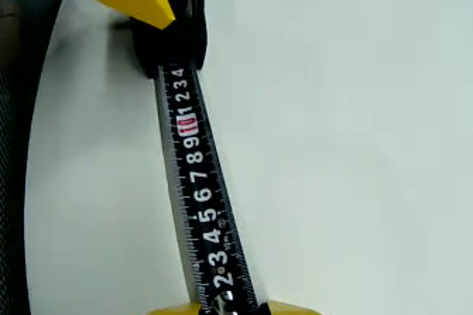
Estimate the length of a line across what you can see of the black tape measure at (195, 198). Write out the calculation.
Real size ≈ 2.6 cm
Endpoints: (172, 205), (226, 191)
Size in pixels = √((226 − 172)² + (205 − 191)²) = 56 px
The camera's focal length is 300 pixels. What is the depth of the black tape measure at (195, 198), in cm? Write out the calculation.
Depth = focal length × real size ÷ size in pixels = 300 × 2.6 ÷ 56 = 13.9 cm
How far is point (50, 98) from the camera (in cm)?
18.0
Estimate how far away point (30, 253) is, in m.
0.135
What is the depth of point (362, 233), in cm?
13.9
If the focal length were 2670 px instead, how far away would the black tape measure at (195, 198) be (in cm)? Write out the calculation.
Depth = focal length × real size ÷ size in pixels = 2670 × 2.6 ÷ 56 = 124.0 cm
